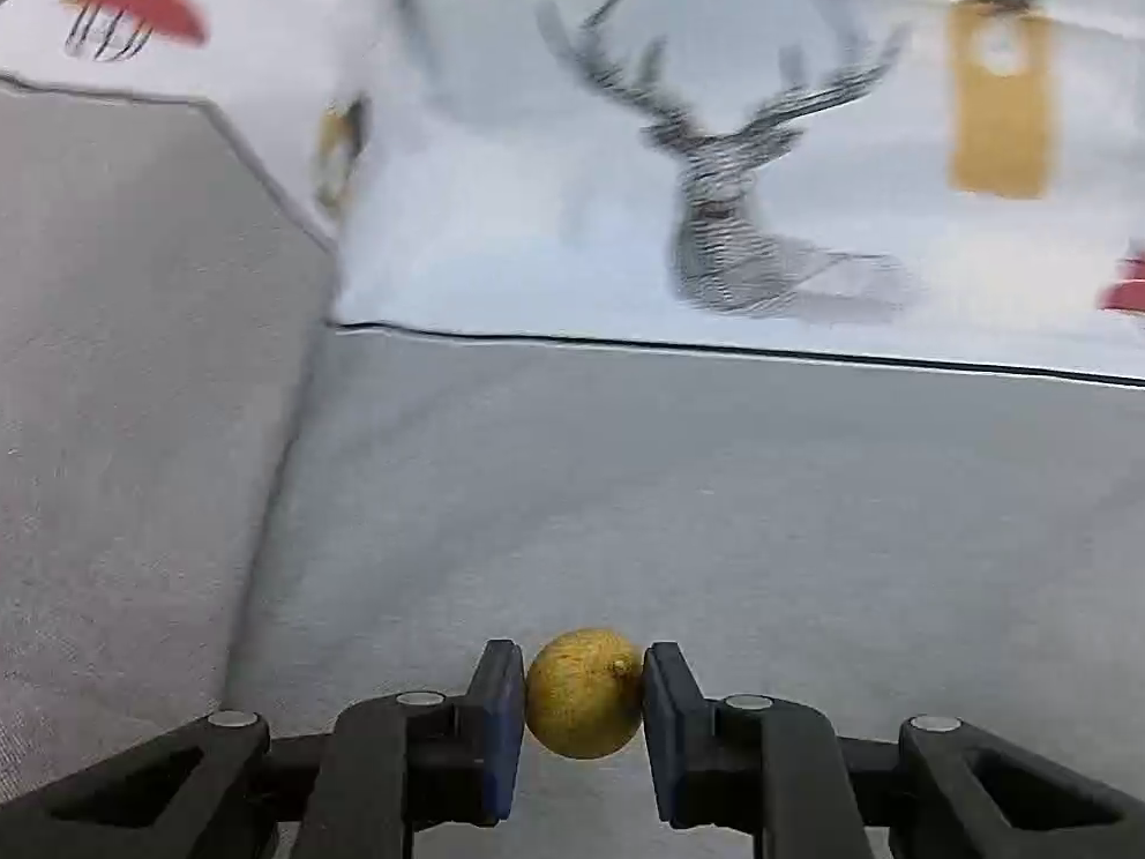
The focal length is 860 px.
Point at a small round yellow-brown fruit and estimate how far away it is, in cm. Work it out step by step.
Location: (584, 685)
Endpoints: (584, 629), (584, 759)
Apparent span = 759 − 629 = 130 px
Physical span ≈ 2.3 cm
Depth = focal length × physical span ÷ apparent span = 860 × 2.3 ÷ 130 = 15.2 cm
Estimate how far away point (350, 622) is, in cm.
28.4
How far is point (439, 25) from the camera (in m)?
0.418
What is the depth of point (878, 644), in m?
0.282
